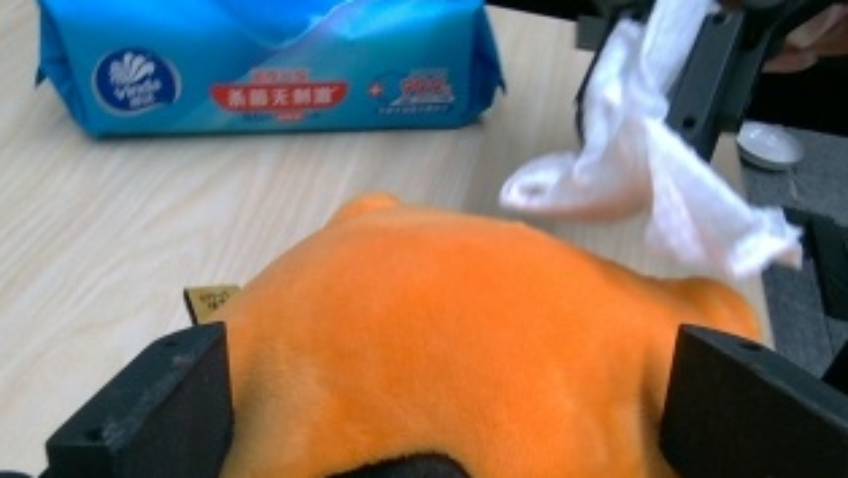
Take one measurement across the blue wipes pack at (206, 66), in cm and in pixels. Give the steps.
Real size ≈ 20.5 cm
Edges: (41, 66), (498, 66)
Apparent size = 498 − 41 = 457 px
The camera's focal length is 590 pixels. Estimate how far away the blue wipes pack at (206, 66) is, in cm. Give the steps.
Depth = focal length × real size ÷ apparent size = 590 × 20.5 ÷ 457 = 26.5 cm
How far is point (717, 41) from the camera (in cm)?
12.7
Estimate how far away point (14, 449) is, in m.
0.180
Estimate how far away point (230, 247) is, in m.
0.240
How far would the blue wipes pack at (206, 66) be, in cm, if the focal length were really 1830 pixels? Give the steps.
Depth = focal length × real size ÷ apparent size = 1830 × 20.5 ÷ 457 = 82.1 cm
